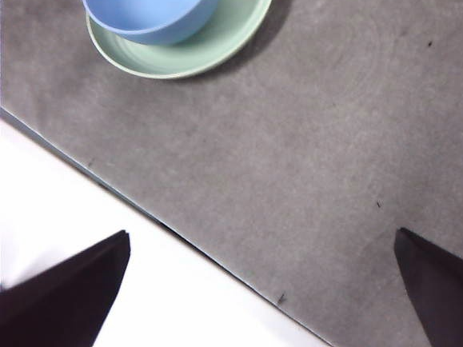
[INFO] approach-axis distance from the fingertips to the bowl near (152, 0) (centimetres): 31.2
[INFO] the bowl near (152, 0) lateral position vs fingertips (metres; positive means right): -0.116
